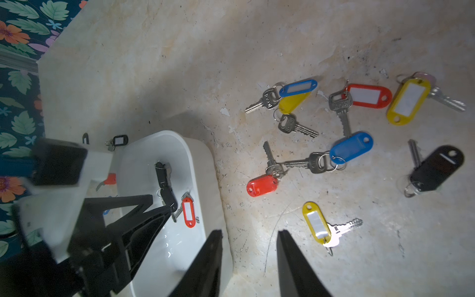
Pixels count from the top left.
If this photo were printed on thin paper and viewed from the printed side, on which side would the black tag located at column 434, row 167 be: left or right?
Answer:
Right
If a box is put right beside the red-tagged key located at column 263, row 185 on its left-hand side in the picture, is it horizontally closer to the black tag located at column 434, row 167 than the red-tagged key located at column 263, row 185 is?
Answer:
No
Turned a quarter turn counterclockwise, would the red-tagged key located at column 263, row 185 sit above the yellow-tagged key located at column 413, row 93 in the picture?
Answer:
No
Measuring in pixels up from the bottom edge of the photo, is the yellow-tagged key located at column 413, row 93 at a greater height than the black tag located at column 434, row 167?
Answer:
Yes
